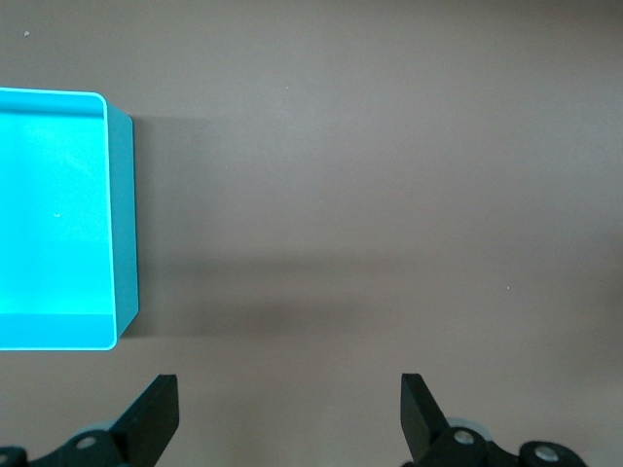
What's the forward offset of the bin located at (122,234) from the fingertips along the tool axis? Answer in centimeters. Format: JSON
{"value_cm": 34.6}

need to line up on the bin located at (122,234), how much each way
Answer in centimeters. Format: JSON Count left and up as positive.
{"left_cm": 25.0, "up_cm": 3.6}

